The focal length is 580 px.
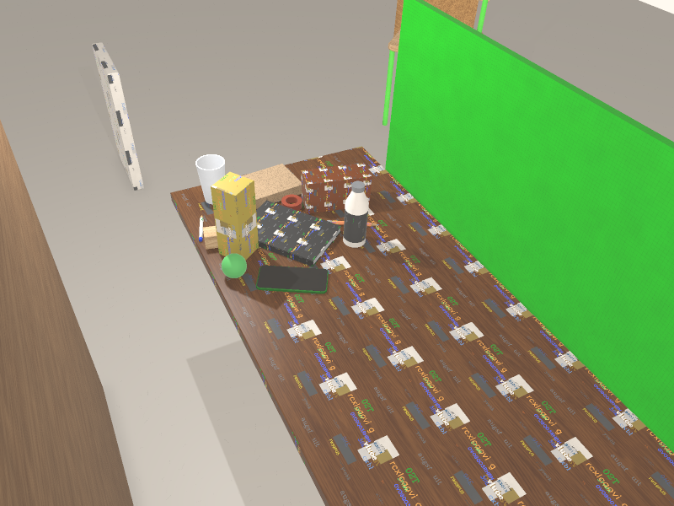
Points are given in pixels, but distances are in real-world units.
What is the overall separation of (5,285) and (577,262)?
107.3 cm

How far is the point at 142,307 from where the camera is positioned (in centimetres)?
217.6

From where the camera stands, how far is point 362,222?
53.94 inches

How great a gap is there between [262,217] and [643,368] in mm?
918

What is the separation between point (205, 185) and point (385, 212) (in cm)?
47.0

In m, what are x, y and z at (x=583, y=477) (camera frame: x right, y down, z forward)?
(0.421, 0.383, 0.989)

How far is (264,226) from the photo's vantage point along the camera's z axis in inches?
56.53

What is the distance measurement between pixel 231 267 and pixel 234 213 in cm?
12.0

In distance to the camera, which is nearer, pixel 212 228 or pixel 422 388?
pixel 422 388

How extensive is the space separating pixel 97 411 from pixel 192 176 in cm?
163.2

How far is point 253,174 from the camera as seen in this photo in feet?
5.187

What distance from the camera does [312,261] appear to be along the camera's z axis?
134.8cm

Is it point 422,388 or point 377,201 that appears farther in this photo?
point 377,201

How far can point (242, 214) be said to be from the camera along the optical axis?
127.9 centimetres

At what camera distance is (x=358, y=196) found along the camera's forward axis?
133.1 centimetres

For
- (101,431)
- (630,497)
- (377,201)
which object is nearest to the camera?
(630,497)

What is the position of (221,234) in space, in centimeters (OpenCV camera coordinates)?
(-26.4, -4.3, 132.9)

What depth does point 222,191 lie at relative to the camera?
4.069 feet

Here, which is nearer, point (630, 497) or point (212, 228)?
point (630, 497)

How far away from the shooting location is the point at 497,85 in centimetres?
131.7

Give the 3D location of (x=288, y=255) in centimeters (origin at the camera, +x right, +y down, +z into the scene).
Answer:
(-11.5, 0.7, 137.5)

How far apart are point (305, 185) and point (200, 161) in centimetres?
27.7

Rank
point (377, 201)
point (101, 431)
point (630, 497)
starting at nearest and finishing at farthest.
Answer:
point (630, 497) < point (101, 431) < point (377, 201)
